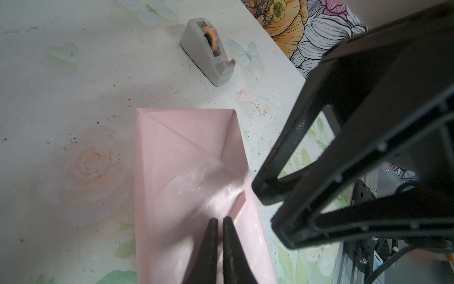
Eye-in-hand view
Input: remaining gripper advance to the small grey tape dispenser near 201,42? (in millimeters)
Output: 277 millimeters.
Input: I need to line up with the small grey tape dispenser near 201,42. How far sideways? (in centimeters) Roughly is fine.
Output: 3 centimeters left.
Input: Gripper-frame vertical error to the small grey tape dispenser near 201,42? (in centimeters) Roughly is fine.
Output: 10 centimeters up.
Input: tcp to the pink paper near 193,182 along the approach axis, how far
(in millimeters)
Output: 15 millimeters.
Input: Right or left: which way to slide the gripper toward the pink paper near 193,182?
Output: Left.
